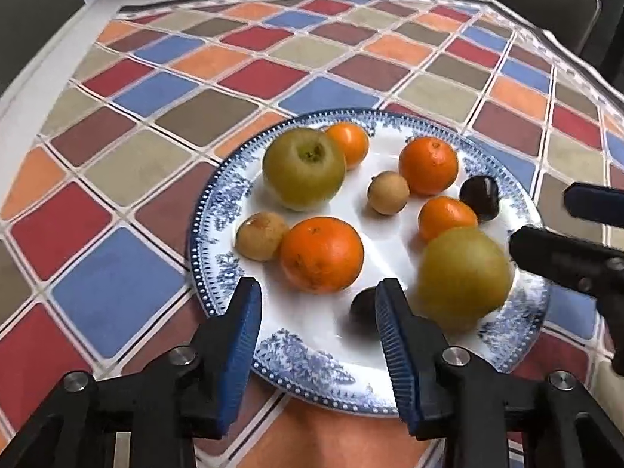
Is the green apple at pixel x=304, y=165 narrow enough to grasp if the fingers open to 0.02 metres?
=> no
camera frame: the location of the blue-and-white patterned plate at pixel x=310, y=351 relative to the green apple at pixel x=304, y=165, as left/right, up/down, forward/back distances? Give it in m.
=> 0.004 metres right; 0.087 metres down; 0.037 metres back
